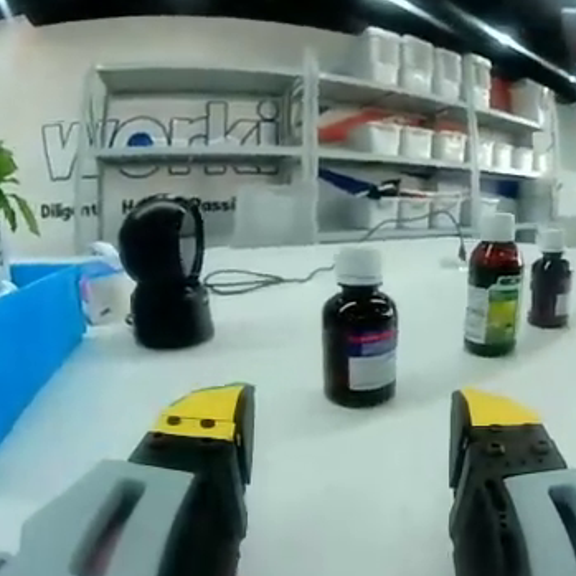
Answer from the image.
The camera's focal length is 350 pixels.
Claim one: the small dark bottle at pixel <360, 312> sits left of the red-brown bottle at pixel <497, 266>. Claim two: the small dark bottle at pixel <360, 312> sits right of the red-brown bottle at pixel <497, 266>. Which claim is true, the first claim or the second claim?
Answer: the first claim
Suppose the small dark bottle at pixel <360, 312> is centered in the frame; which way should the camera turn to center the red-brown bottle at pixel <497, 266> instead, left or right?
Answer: right
